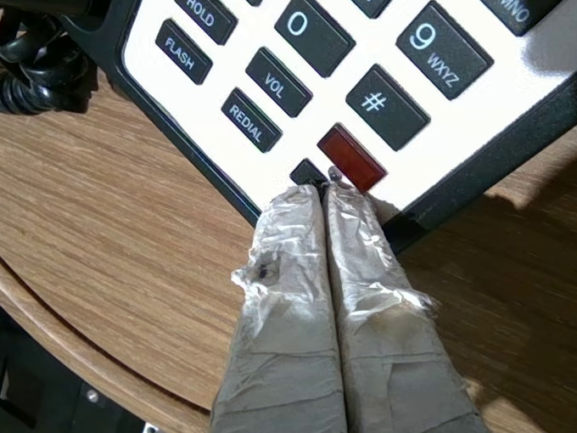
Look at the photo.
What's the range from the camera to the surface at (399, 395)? 3.1 in.
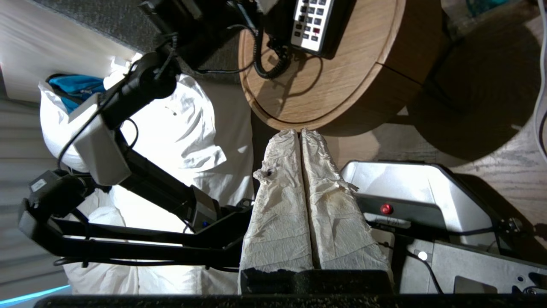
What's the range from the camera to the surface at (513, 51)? 30.9 in.
